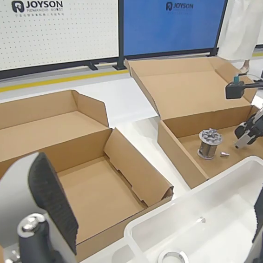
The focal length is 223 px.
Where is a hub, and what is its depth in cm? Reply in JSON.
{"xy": [208, 142], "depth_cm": 50.9}
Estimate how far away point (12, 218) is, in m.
0.086
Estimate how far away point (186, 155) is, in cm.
46.4
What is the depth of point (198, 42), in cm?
245.8
